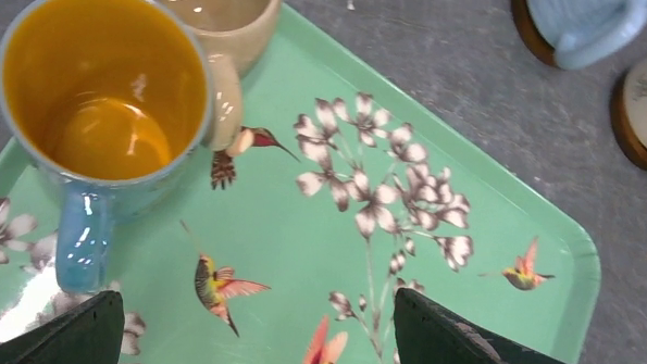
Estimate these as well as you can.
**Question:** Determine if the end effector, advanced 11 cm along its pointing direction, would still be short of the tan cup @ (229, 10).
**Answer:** Yes.

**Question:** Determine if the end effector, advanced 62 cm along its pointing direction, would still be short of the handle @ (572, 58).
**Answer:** No.

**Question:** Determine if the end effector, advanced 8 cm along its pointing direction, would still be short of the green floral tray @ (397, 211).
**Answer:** Yes.

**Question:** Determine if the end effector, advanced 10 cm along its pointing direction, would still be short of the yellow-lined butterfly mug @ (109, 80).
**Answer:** Yes.

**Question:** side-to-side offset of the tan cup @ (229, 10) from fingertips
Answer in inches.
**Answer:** 0.7 in to the left.

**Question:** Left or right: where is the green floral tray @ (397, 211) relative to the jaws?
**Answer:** Right.

